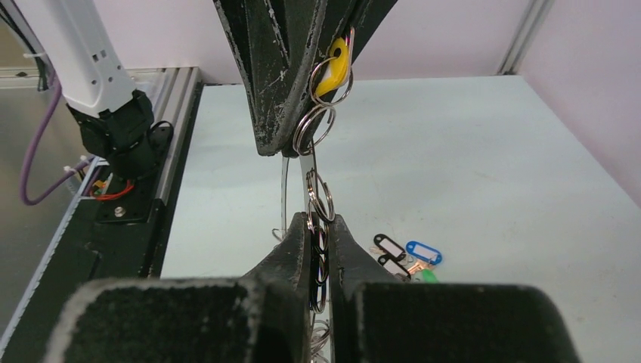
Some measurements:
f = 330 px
1. With the gripper at the image centre, which of its sides is more likely to bump the blue-tagged key at [419, 249], left or right?
right
2. Would the blue-tagged key at [419, 249] lead if the yellow key tag at [335, 77] and the blue-tagged key at [419, 249] got reeled in toward the camera together?
no
3. From the camera's view, if a tape measure were pulled out from the gripper to reach the blue-tagged key at [419, 249], which way would it extend, right or left?
right
